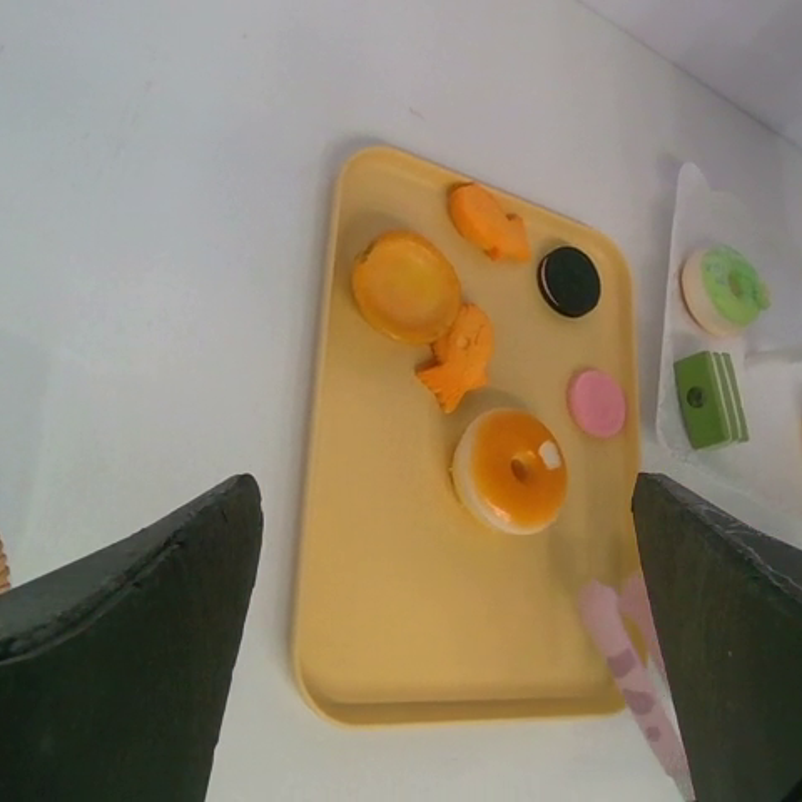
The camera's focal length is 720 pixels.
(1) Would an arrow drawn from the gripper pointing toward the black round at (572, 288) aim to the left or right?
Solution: right
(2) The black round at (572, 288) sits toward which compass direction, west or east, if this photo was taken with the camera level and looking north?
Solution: east
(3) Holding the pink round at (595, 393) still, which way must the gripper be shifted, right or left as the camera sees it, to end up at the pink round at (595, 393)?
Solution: right
